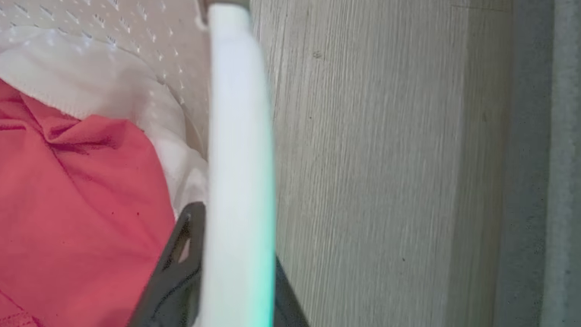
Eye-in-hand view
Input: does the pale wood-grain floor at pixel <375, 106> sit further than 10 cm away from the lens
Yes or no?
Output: yes
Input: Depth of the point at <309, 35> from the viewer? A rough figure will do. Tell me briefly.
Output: About 31 cm from the camera.
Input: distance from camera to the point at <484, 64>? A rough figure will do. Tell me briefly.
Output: Around 31 cm.
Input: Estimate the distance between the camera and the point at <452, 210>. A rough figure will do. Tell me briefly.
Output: The point at <452, 210> sits about 30 cm away.
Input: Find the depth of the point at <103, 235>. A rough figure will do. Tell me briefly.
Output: It's roughly 16 cm from the lens.
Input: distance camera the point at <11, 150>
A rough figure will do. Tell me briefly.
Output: It's roughly 16 cm from the lens.
